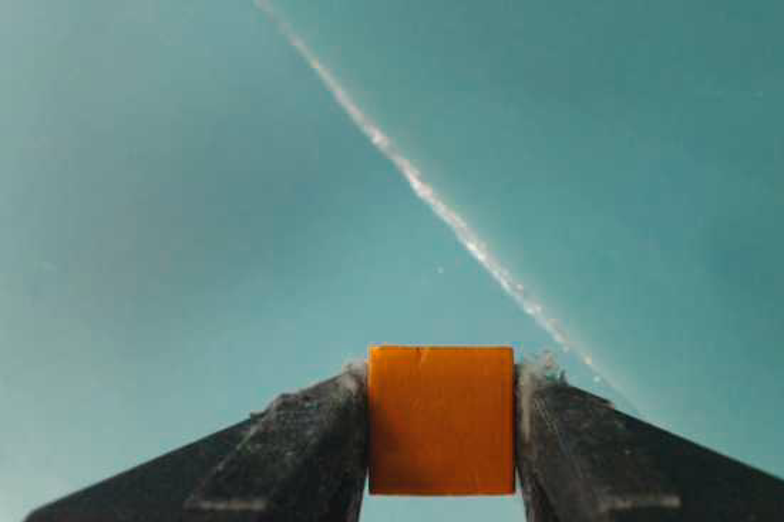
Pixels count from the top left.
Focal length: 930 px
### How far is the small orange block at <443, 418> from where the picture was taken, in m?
0.140m

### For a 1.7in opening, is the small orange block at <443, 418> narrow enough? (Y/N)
Y

